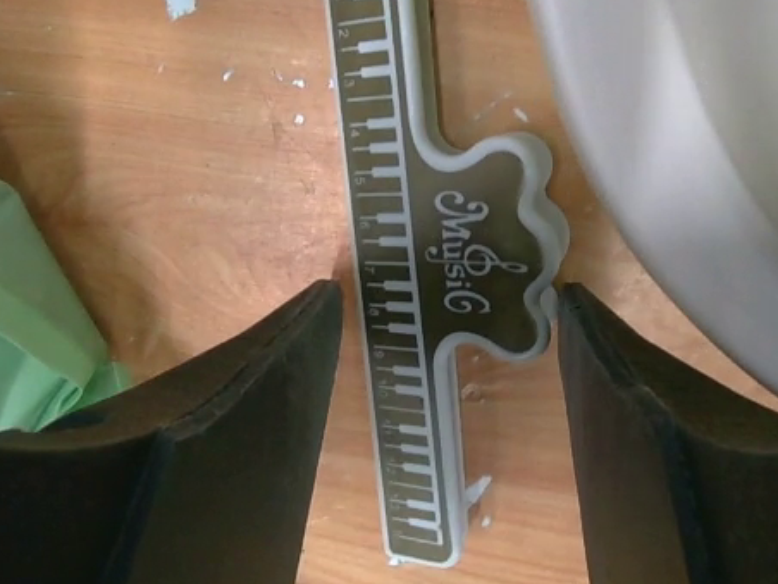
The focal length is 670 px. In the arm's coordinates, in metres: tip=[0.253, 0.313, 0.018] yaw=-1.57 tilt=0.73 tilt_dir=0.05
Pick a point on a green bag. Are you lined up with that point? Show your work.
Green bag: at (21, 360)
Going straight down, the gripper lands at: (448, 302)
Error right in the image ≈ -0.081 m
Error up in the image ≈ -0.007 m
Image right, in the arm's axes = (cos(yaw), sin(yaw)) = (cos(-1.57), sin(-1.57)) = (0.001, -1.000)
Image up, in the arm's axes = (-sin(yaw), cos(yaw)) = (1.000, 0.001)
Move = error right × image right + error up × image up = -0.081 × (0.001, -1.000) + (-0.007) × (1.000, 0.001) = (-0.007, 0.081) m
Target = tip + move = (0.253, 0.313) + (-0.007, 0.081) = (0.246, 0.394) m
Distance to move = √((-0.007)² + 0.081²) = 0.081 m
Lined up (within 0.02 m)? 0.081 ≥ 0.02, so no
